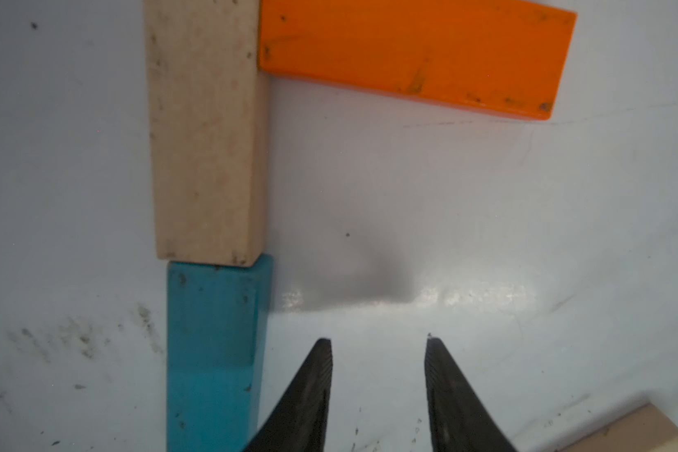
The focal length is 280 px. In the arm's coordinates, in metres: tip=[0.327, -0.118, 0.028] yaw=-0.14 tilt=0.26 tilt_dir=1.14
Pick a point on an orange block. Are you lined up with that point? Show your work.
Orange block: at (416, 40)
Spot straight below the gripper: (376, 321)
Offset right in the picture ~ 0.010 m
Offset up in the picture ~ 0.093 m
Picture right, in the arm's axes = (cos(yaw), sin(yaw)) = (cos(-0.14), sin(-0.14)) = (0.990, -0.140)
Picture up, in the arm's axes = (-sin(yaw), cos(yaw)) = (0.140, 0.990)
Move = offset right * picture right + offset up * picture up = 0.010 * (0.990, -0.140) + 0.093 * (0.140, 0.990) = (0.023, 0.091) m
Goal = tip + move = (0.327, -0.118) + (0.023, 0.091) = (0.350, -0.027) m
Length of the move = sqrt(0.023**2 + 0.091**2) = 0.094 m
Lined up (within 0.02 m)? 0.094 >= 0.02, so no
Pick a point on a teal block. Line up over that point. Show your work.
Teal block: at (214, 356)
Spot straight below the gripper: (376, 321)
Offset right in the picture ~ -0.057 m
Offset up in the picture ~ -0.001 m
Picture right, in the arm's axes = (cos(yaw), sin(yaw)) = (cos(-0.14), sin(-0.14)) = (0.990, -0.140)
Picture up, in the arm's axes = (-sin(yaw), cos(yaw)) = (0.140, 0.990)
Move = offset right * picture right + offset up * picture up = -0.057 * (0.990, -0.140) + (-0.001) * (0.140, 0.990) = (-0.057, 0.007) m
Goal = tip + move = (0.327, -0.118) + (-0.057, 0.007) = (0.270, -0.111) m
Length of the move = sqrt((-0.057)**2 + 0.007**2) = 0.057 m
Lined up already (within 0.02 m)? 0.057 >= 0.02, so no
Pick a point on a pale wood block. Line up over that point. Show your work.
Pale wood block: at (207, 108)
Spot straight below the gripper: (376, 321)
Offset right in the picture ~ -0.049 m
Offset up in the picture ~ 0.076 m
Picture right, in the arm's axes = (cos(yaw), sin(yaw)) = (cos(-0.14), sin(-0.14)) = (0.990, -0.140)
Picture up, in the arm's axes = (-sin(yaw), cos(yaw)) = (0.140, 0.990)
Move = offset right * picture right + offset up * picture up = -0.049 * (0.990, -0.140) + 0.076 * (0.140, 0.990) = (-0.038, 0.082) m
Goal = tip + move = (0.327, -0.118) + (-0.038, 0.082) = (0.289, -0.036) m
Length of the move = sqrt((-0.038)**2 + 0.082**2) = 0.090 m
Lined up already (within 0.02 m)? 0.090 >= 0.02, so no
